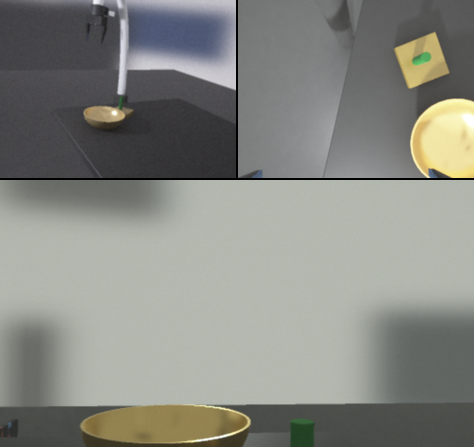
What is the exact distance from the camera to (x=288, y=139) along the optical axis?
4.194 ft

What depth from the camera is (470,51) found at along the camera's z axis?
45.6 centimetres

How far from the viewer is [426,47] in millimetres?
437

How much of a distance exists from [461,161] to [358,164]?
23.6 centimetres

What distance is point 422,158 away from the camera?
0.44 meters

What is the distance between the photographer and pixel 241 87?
127.7 centimetres

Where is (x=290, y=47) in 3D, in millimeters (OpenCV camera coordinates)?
(-392, -246, 1260)

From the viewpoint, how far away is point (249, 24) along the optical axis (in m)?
1.26

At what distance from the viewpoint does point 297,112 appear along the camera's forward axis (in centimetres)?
127.1

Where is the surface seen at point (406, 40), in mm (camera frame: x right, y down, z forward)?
(111, -106, 460)

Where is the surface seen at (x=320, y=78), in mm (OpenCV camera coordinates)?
(-216, -65, 1260)

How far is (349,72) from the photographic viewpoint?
466 millimetres

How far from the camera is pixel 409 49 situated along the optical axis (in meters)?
0.44
